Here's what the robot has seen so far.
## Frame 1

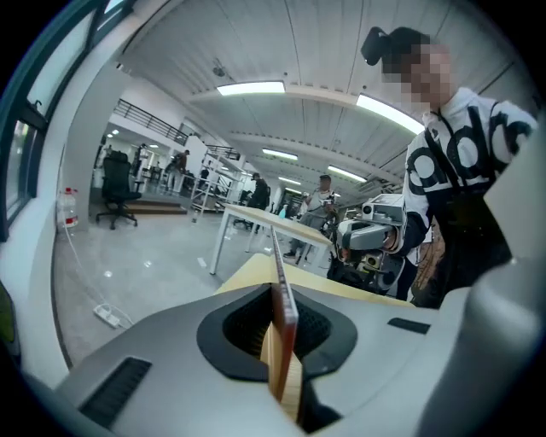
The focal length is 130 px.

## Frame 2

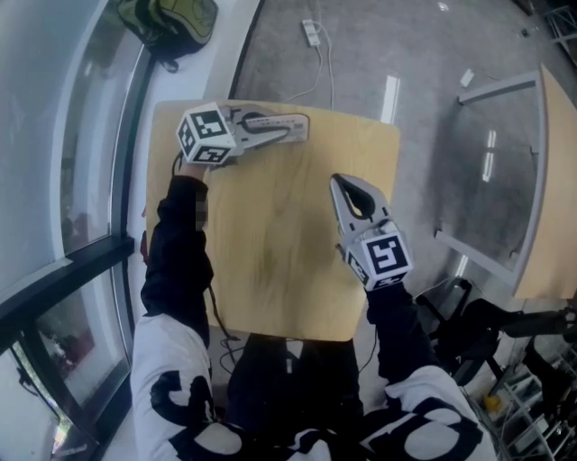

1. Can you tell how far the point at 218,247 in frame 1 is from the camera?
Maybe 1.18 m.
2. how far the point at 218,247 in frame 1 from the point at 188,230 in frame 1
Around 1.24 m, point to point.
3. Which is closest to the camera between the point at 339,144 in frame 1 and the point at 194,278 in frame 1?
The point at 194,278 in frame 1 is closest.
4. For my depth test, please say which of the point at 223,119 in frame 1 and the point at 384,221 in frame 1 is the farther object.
The point at 223,119 in frame 1 is the farther one.
